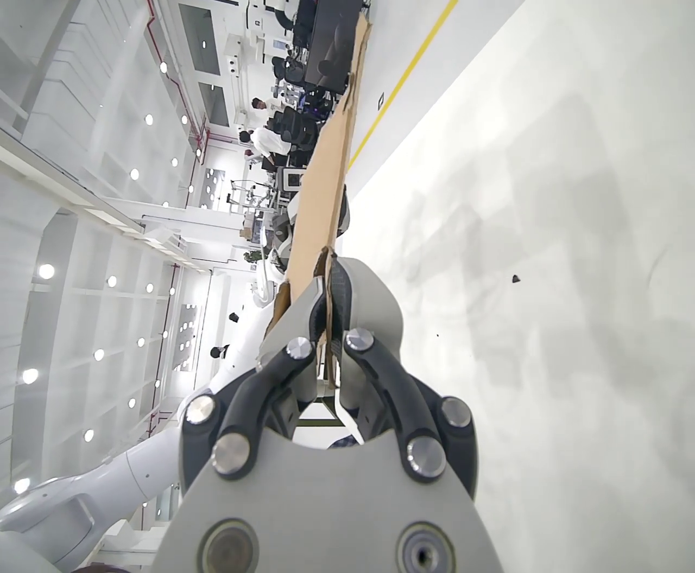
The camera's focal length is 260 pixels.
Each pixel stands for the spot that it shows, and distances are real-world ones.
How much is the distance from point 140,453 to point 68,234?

About 5.316 m.

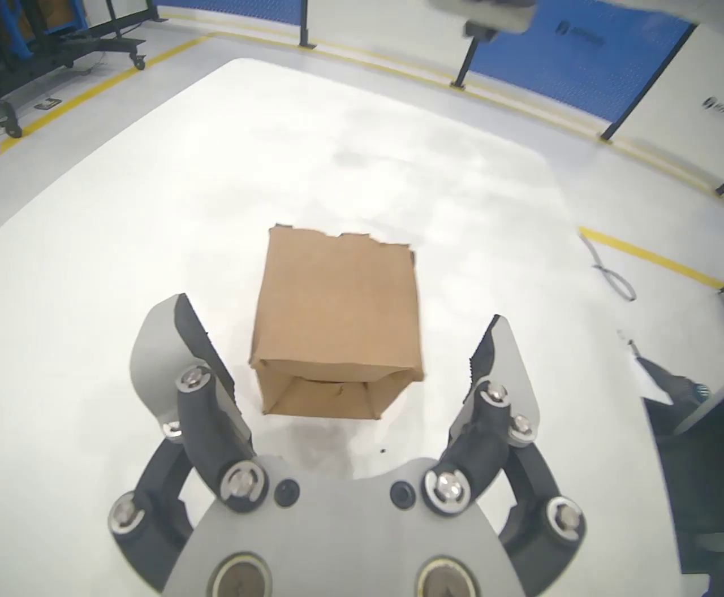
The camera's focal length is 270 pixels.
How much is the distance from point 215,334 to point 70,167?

About 1.561 m.

